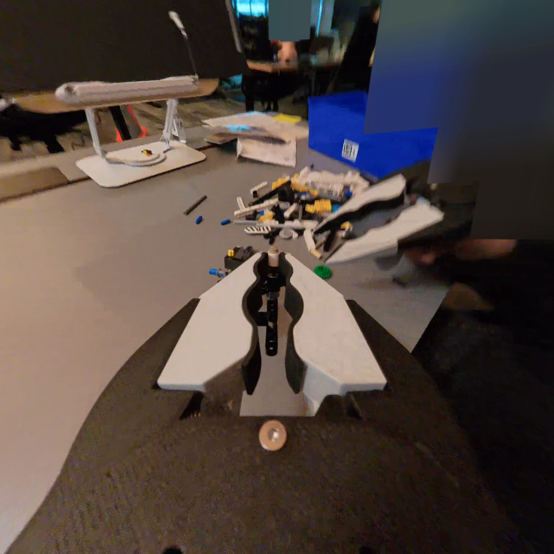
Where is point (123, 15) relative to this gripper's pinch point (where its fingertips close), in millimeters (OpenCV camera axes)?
(-223, -367, 186)

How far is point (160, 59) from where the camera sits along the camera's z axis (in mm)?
378

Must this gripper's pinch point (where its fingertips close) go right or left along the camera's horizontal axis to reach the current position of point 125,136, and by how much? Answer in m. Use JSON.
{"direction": "left", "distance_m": 1.119}

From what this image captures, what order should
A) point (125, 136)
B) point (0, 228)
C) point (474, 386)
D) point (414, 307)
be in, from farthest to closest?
point (125, 136), point (0, 228), point (414, 307), point (474, 386)

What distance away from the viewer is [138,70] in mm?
363

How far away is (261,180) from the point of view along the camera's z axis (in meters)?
0.466

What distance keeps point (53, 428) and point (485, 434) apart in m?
0.331

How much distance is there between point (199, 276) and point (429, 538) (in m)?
0.276

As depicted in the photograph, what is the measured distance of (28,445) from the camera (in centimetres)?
16.6

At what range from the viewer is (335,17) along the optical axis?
4569 mm

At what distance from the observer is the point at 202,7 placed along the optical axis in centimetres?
40.1

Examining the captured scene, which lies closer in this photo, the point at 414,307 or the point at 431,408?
the point at 431,408

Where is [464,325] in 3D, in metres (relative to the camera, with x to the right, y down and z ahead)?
(0.221, 0.057, 0.273)

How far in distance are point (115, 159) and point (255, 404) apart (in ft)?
1.833

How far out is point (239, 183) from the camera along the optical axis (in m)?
0.454

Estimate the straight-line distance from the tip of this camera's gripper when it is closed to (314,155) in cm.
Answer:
51.1

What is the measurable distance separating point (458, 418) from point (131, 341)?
0.302 metres

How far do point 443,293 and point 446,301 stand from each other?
0.031 metres

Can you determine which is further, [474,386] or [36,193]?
[36,193]

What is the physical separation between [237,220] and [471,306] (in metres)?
0.343

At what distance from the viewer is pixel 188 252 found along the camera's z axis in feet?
1.022

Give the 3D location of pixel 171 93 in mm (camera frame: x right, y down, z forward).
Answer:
(-181, -316, 399)

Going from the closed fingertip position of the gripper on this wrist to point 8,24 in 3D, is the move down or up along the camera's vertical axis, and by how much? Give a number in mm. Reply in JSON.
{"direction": "up", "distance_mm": 288}

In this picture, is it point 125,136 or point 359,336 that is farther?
point 125,136

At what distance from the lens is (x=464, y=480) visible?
47mm

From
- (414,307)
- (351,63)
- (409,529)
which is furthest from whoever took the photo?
(351,63)

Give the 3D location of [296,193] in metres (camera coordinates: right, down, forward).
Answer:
(0.035, -0.152, 0.421)
